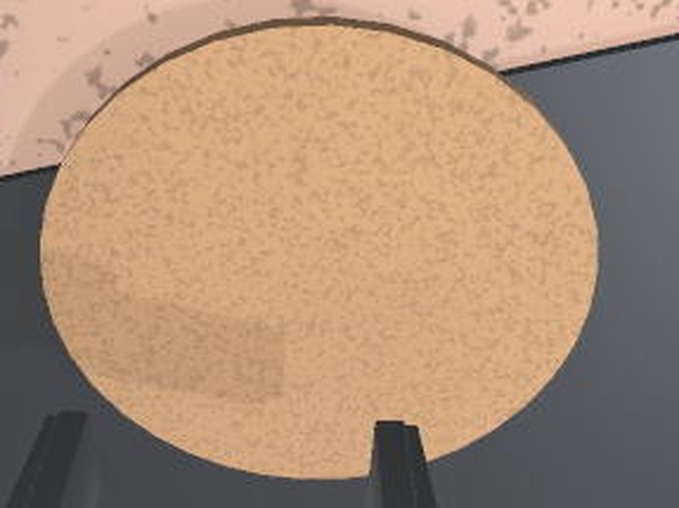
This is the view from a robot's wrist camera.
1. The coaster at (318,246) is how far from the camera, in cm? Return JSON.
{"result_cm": 14.6}
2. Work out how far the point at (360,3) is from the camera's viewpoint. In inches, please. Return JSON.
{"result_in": 5.1}
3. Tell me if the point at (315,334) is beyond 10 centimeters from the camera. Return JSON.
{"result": true}
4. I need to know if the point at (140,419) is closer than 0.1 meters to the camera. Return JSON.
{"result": false}
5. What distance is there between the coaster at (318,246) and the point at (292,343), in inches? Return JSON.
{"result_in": 0.9}
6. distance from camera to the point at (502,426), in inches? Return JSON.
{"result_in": 7.0}
